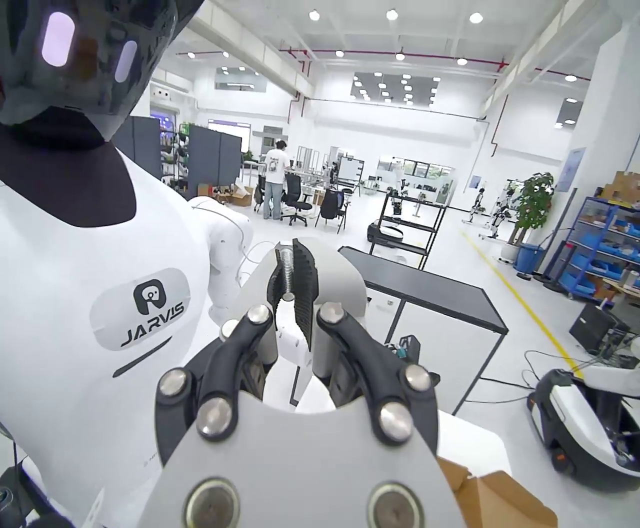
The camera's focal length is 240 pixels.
Looking through the camera, the point at x=100, y=354 is about 0.21 meters away.
Of the point at x=525, y=246 and the point at x=150, y=473, the one nearer the lens is the point at x=150, y=473.
The real-world distance between the point at x=518, y=133 and the point at x=100, y=354 is approximately 7.71 meters.
The photo places the point at x=327, y=67 at a depth of 6.04 meters.
Measured from the camera, the closer of the point at x=497, y=306 and the point at x=518, y=133 is the point at x=497, y=306.
The point at x=379, y=115 is at a depth of 5.99 meters.
The vector from the point at x=497, y=306 to the point at x=150, y=473 has a length of 3.54 meters.
